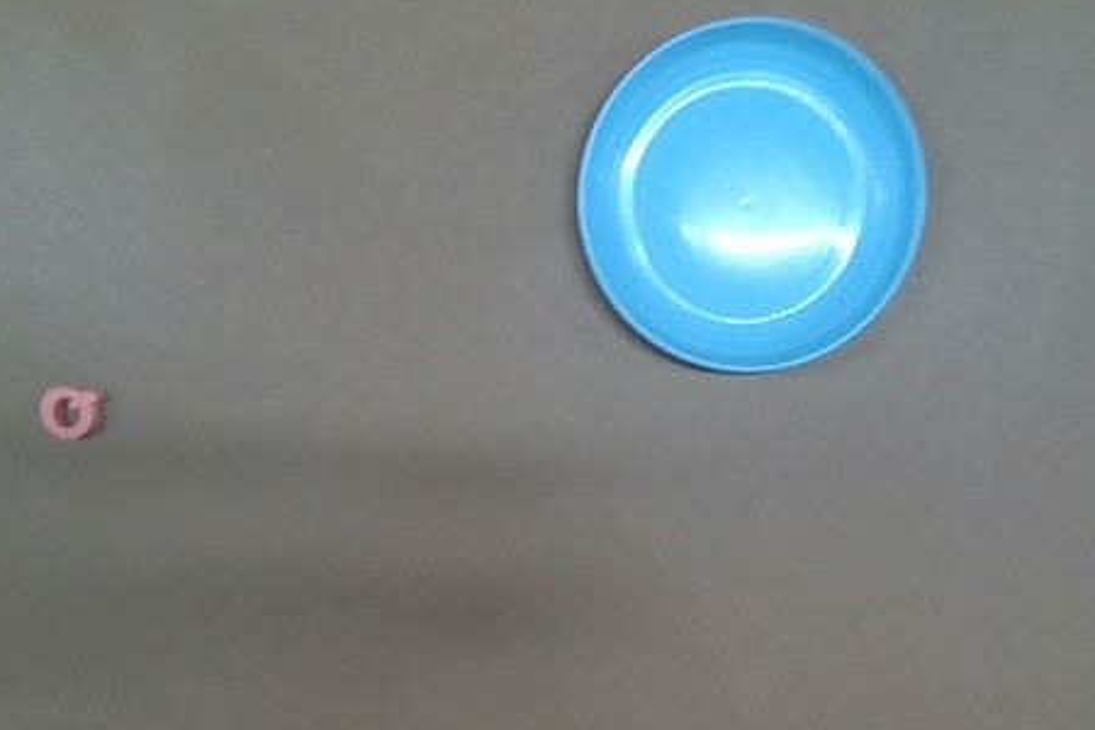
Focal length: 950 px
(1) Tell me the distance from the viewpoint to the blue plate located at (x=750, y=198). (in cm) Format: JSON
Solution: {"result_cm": 55.1}
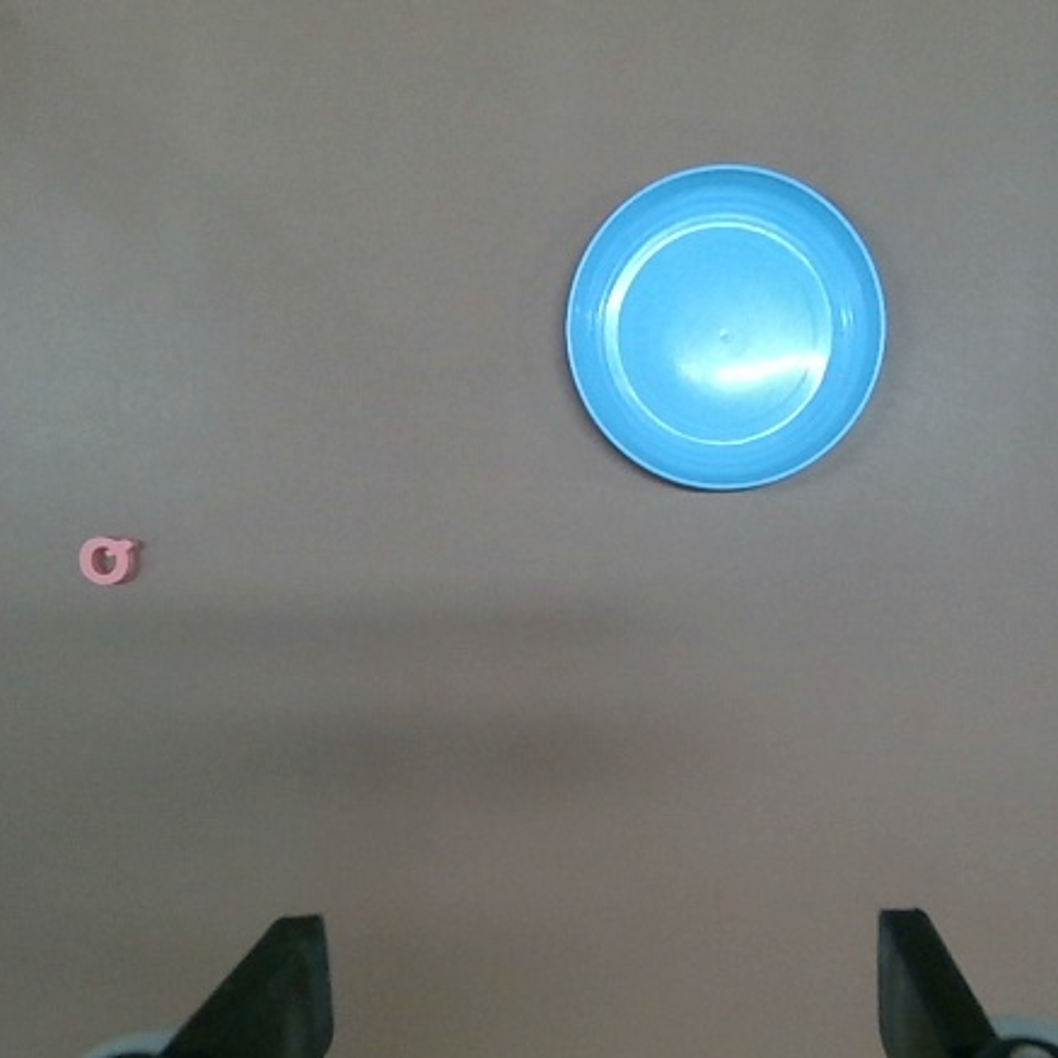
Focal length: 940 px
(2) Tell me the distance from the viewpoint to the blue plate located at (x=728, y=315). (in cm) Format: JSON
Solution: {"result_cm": 59.2}
